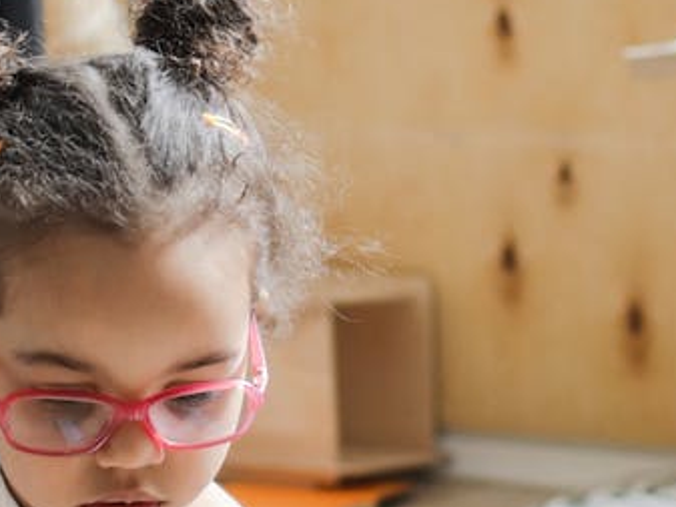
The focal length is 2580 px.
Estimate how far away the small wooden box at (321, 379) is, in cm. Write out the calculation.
Endpoints: (229, 458), (439, 456)
Physical span ≈ 25.7 cm
Span in the image = √((439 - 229)² + (458 - 456)²) = 210 px
Depth = focal length × physical span / span in the image = 2580 × 25.7 / 210 = 315.7 cm
